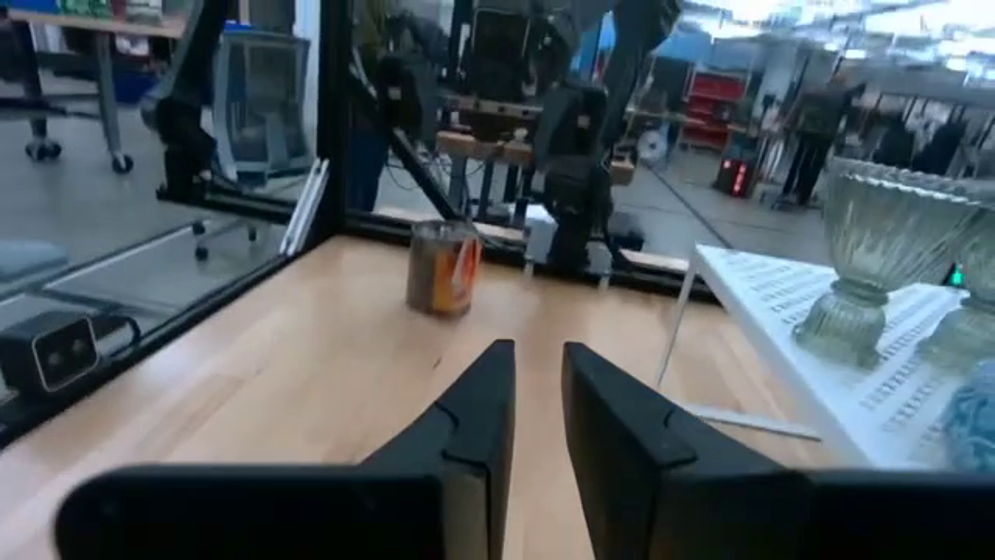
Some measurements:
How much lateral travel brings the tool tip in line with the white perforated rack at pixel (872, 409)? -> The off-center distance of the white perforated rack from the gripper centerline is 0.144 m to the right.
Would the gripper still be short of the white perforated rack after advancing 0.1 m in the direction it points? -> nope
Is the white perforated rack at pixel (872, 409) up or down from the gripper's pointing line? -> To aim directly at the white perforated rack at pixel (872, 409), the end effector must shift, in its own frame, down.
